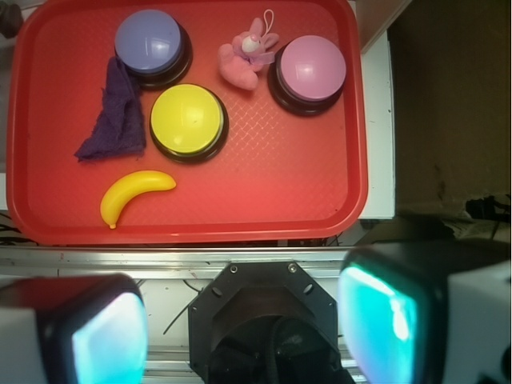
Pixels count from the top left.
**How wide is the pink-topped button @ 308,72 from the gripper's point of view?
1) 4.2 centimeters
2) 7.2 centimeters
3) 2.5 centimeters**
2

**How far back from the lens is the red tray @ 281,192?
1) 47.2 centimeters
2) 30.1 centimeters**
2

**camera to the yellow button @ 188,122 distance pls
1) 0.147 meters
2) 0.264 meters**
2

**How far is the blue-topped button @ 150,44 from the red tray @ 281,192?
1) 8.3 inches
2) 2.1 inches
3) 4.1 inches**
1

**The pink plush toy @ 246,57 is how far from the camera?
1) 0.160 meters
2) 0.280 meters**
2

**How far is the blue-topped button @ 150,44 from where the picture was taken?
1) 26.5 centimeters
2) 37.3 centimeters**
1

